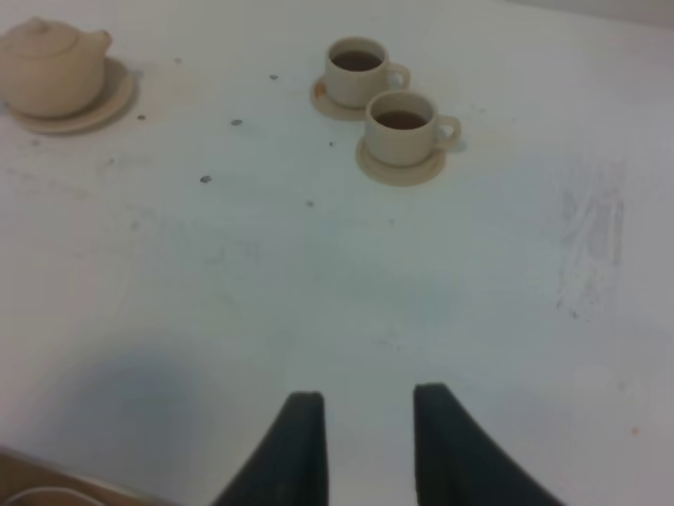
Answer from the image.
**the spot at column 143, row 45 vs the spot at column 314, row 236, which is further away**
The spot at column 143, row 45.

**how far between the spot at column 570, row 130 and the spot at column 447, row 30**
Roughly 172 millimetres.

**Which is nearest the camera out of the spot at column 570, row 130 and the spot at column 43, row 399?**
The spot at column 43, row 399.

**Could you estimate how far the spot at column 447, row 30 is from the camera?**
Roughly 629 millimetres.

